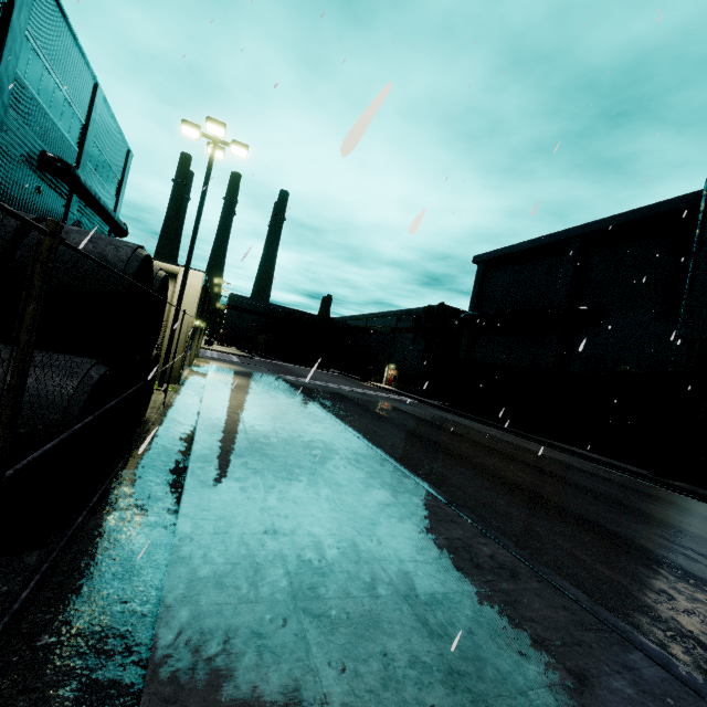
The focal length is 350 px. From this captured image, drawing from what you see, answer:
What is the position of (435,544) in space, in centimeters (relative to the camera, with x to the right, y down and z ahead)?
(128, 295, 548)

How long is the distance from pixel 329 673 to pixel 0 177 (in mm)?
20590

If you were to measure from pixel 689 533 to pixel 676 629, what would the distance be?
279 inches

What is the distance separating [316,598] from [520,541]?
4997 millimetres

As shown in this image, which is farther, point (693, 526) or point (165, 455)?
point (693, 526)

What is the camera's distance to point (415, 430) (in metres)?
17.8

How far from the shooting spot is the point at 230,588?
11.7ft

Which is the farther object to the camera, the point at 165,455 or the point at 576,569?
the point at 165,455

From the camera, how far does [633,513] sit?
35.6 feet

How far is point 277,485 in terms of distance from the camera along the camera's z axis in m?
6.44

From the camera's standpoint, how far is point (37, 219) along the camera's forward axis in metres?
4.78

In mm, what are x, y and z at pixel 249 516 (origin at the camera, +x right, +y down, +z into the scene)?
(-1507, 2352, 5102)

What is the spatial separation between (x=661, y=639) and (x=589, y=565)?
1819 mm

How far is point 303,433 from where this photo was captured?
10836 mm

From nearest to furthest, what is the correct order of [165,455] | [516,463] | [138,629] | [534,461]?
[138,629], [165,455], [516,463], [534,461]

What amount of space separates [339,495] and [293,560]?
2376 millimetres

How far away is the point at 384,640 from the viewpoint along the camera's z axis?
333 cm

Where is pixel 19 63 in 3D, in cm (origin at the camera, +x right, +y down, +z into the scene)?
(-1336, -1159, 1413)

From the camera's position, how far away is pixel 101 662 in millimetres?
2727

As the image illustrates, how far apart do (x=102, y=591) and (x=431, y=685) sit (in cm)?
313

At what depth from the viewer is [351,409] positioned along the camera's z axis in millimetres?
20438

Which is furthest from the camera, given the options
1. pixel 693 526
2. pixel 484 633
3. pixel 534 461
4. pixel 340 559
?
pixel 534 461

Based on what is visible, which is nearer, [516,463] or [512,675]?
[512,675]
